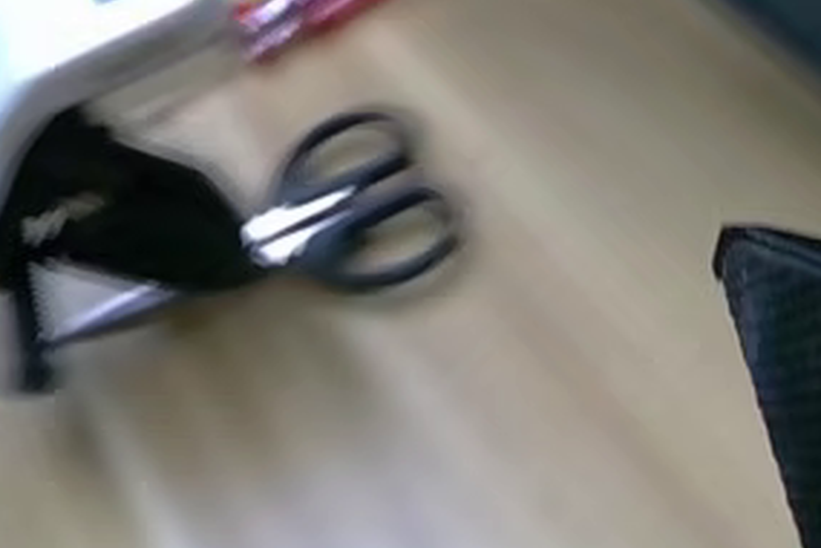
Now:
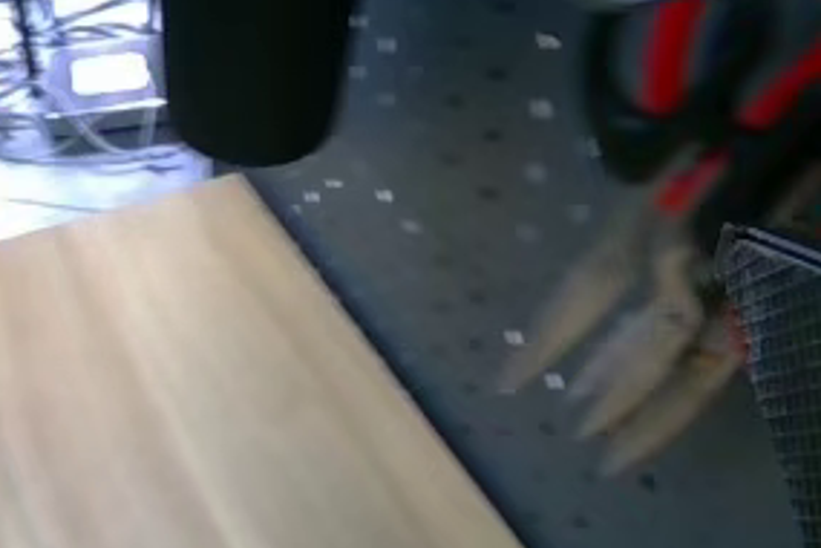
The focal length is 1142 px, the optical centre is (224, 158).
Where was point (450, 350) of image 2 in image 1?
out of view
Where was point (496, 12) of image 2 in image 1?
out of view
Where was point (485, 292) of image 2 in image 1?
out of view
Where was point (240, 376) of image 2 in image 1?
out of view
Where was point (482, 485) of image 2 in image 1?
out of view
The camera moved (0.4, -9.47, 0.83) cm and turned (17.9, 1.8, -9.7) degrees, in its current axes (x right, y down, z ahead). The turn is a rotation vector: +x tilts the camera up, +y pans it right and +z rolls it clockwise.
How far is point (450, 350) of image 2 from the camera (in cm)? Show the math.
Match in image 1: out of view, so can't triangulate
Depth by eye ≈ 45.6 cm
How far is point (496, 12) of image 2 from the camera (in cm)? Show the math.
Match in image 1: out of view, so can't triangulate
Depth by eye ≈ 34.2 cm
